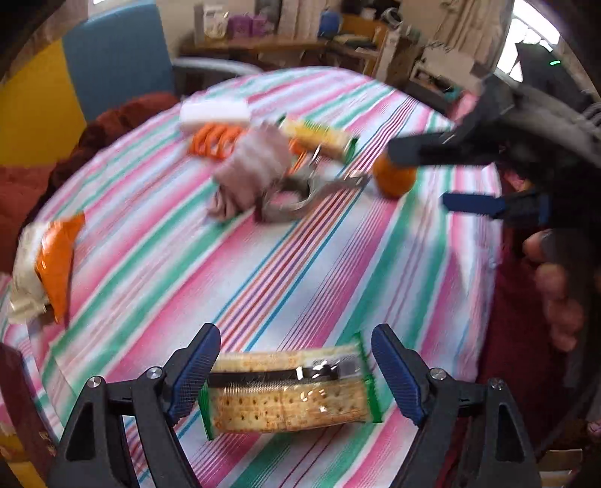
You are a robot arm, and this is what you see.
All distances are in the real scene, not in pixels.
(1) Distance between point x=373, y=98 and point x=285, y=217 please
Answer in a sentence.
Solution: The real-world distance between point x=373, y=98 and point x=285, y=217 is approximately 39.8 centimetres.
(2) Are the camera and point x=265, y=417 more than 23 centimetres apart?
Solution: no
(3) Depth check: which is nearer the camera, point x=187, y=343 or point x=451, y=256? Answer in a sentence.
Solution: Comparing point x=187, y=343 with point x=451, y=256, the nearer to the camera is point x=187, y=343.
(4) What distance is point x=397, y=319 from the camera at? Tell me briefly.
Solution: Point x=397, y=319 sits 15.9 centimetres from the camera.
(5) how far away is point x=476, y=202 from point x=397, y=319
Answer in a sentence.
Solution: Point x=476, y=202 lies at a distance from point x=397, y=319 of about 11.2 centimetres.
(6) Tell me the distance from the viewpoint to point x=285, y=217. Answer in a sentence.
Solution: The estimated depth of point x=285, y=217 from the camera is 18.8 centimetres.
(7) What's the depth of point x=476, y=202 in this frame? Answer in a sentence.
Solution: The estimated depth of point x=476, y=202 from the camera is 13.3 centimetres.
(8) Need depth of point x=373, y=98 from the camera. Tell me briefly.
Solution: The distance from the camera to point x=373, y=98 is 37.7 centimetres.
